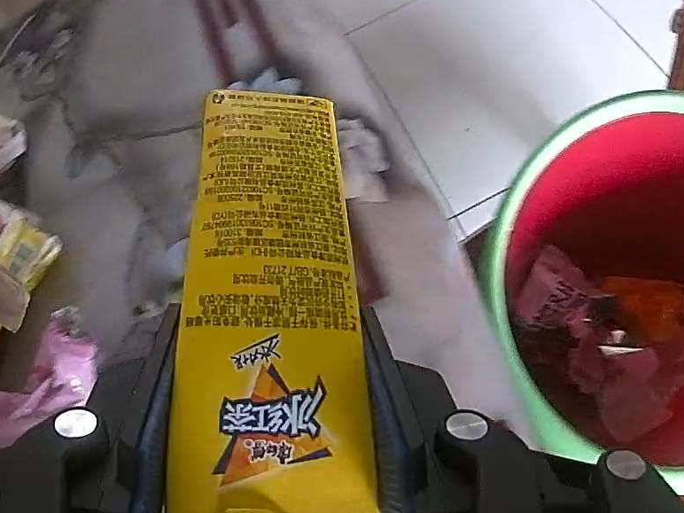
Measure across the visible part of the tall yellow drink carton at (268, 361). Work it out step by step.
Physical size ≈ 3.6 cm
Endpoints: (174, 361), (364, 361)
Size in the image = 364 - 174 = 190 px
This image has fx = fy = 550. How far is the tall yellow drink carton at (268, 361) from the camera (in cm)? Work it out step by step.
Depth = focal length * physical size / size in the image = 550 * 3.6 / 190 = 10.4 cm
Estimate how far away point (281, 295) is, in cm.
10.8
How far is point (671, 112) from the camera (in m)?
0.285
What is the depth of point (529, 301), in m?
0.401
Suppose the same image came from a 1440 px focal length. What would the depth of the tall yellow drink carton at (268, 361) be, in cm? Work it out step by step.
Depth = focal length * physical size / size in the image = 1440 * 3.6 / 190 = 27.3 cm
